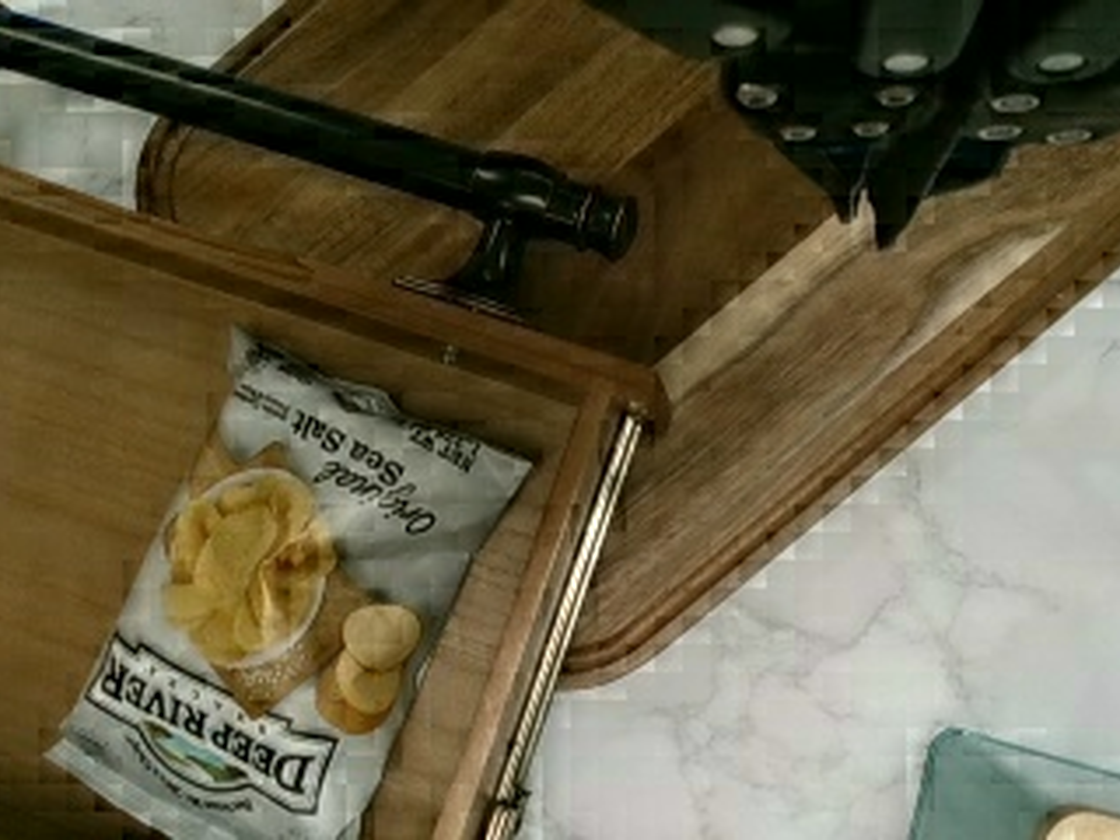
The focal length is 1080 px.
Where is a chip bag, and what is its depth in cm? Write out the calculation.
Pixel: (236, 719)
Opposite edges: (147, 557), (419, 677)
Size in pixels = √((419 - 147)² + (677 - 557)²) = 297 px
True size ≈ 10.8 cm
Depth = focal length × true size / size in pixels = 1080 × 10.8 / 297 = 39.3 cm
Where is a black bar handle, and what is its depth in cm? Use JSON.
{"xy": [498, 183], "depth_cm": 38.0}
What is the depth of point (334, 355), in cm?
41.5
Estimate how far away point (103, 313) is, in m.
0.430
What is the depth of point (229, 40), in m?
0.476
